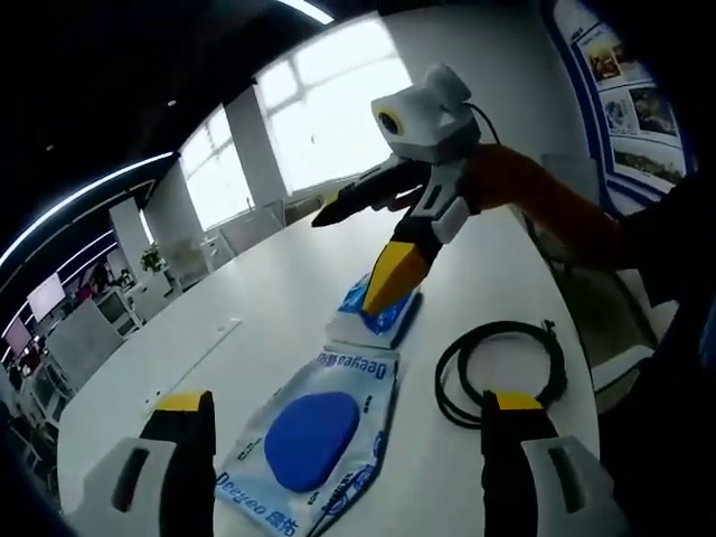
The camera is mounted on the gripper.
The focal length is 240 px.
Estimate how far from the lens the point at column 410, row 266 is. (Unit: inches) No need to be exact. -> 5 inches
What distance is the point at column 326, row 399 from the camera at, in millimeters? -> 218 millimeters
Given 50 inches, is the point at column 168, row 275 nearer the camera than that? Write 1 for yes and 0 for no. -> 0
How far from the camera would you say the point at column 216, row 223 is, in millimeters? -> 3561 millimeters
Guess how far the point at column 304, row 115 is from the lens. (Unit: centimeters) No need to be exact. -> 208 centimeters
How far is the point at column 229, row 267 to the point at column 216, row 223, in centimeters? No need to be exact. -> 340 centimeters
